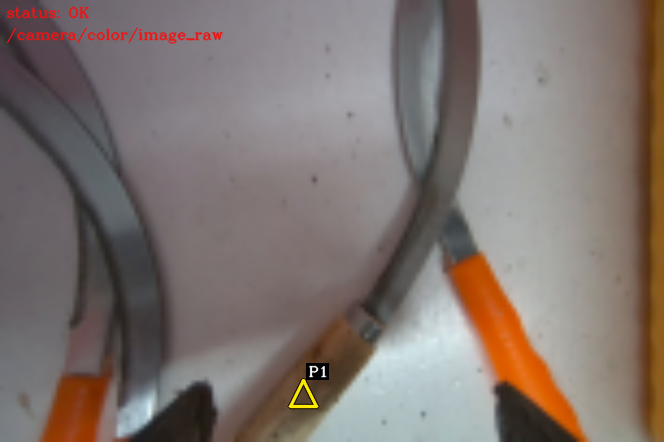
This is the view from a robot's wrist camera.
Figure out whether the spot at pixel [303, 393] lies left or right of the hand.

Left.

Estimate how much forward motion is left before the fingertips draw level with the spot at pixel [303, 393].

0.010m.

